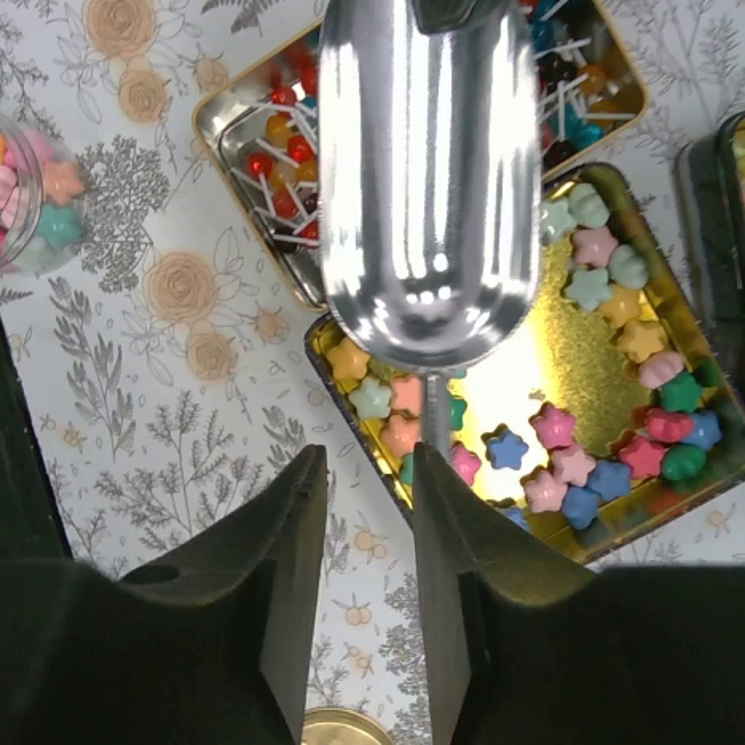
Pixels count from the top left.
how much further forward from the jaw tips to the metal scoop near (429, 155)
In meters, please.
Roughly 0.062 m

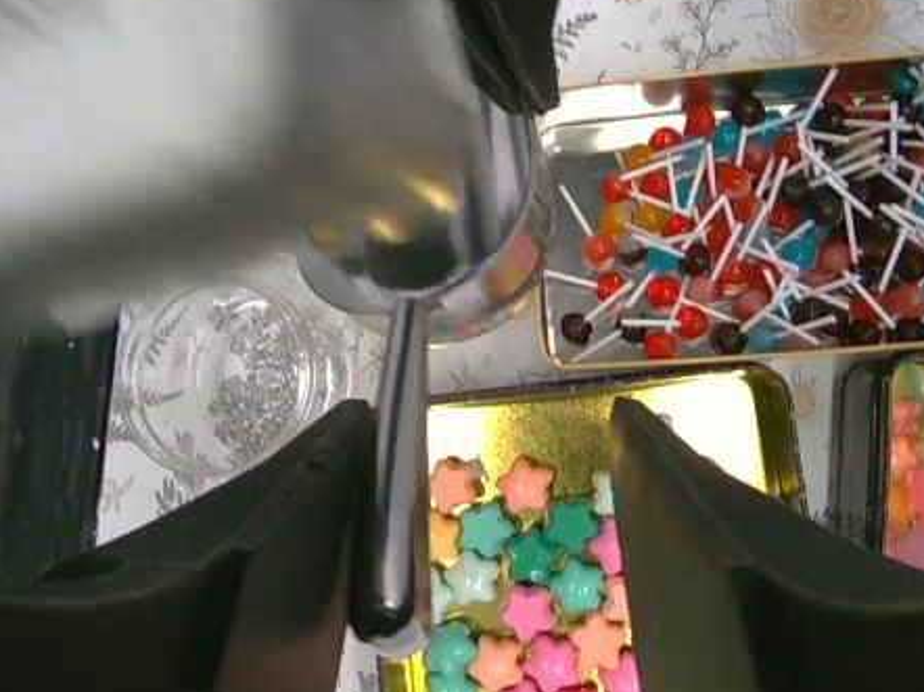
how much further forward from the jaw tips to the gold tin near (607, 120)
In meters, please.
Roughly 0.224 m

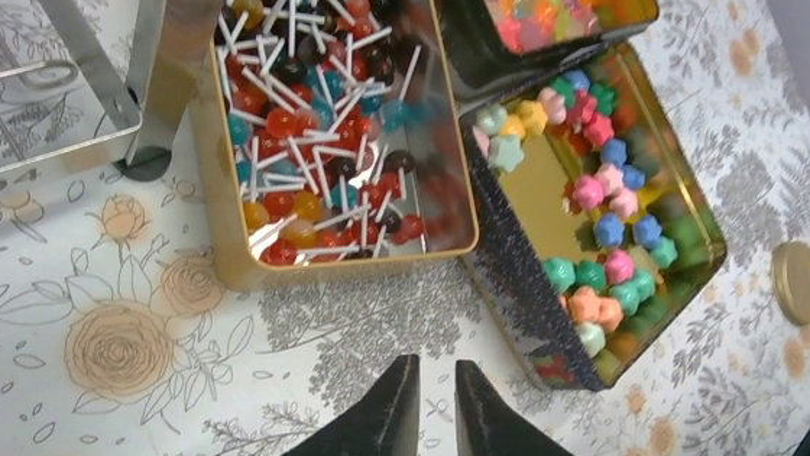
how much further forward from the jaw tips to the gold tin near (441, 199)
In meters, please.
Roughly 0.153 m

